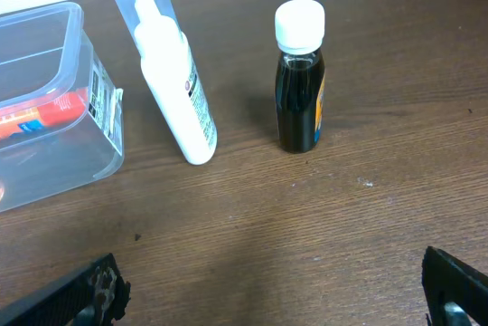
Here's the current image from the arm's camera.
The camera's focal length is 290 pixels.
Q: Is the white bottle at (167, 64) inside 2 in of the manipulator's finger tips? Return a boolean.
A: false
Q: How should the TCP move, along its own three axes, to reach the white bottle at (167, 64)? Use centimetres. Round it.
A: left: 6, then up: 5, then forward: 12
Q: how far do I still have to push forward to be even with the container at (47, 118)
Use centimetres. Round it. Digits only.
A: 11
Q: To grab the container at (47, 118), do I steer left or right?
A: left
